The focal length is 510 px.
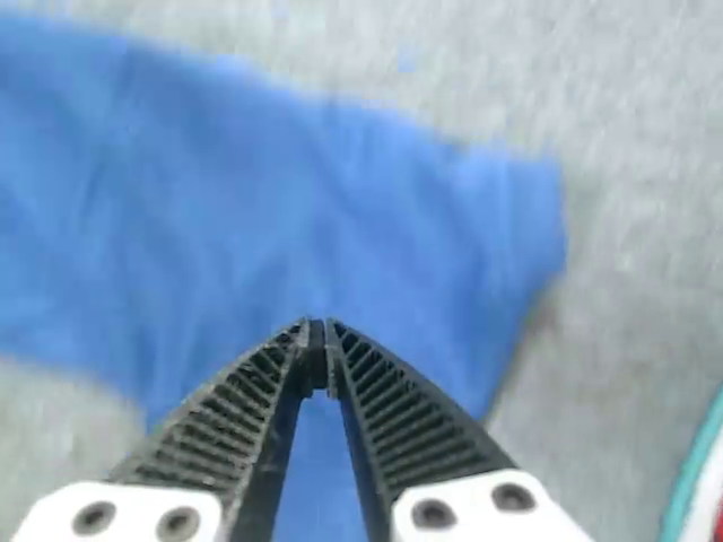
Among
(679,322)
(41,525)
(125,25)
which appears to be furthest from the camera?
(125,25)

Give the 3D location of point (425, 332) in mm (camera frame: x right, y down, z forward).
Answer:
(30, 29, 221)

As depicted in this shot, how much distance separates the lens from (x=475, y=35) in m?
0.232

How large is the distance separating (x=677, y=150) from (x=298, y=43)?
0.174 metres

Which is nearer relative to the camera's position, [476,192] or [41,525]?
[41,525]

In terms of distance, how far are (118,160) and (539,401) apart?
0.214 meters

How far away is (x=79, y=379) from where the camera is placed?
0.228 meters

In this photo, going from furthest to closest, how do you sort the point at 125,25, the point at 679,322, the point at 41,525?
the point at 125,25, the point at 679,322, the point at 41,525

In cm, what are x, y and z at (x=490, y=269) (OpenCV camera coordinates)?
(5.8, 0.1, 22.2)

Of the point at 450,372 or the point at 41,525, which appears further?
the point at 450,372

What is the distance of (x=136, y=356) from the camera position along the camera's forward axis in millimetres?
227

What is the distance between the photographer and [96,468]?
0.738ft

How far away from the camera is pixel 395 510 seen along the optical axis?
0.073 m

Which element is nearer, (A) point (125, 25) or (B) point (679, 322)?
(B) point (679, 322)

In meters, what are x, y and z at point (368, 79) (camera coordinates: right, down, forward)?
(0.006, -0.085, 0.233)

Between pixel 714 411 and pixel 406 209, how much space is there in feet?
0.499

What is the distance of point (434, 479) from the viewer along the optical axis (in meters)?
0.083

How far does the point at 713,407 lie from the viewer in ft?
0.696

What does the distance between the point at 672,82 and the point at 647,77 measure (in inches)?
0.43

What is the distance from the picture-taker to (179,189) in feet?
0.765

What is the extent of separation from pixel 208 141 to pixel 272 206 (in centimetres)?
4.3

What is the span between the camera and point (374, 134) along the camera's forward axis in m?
0.231

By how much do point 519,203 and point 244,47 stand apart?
0.144 meters
